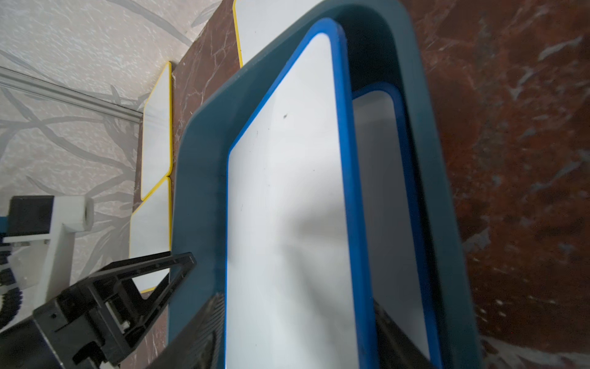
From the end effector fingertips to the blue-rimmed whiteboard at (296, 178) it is 6.1 cm.
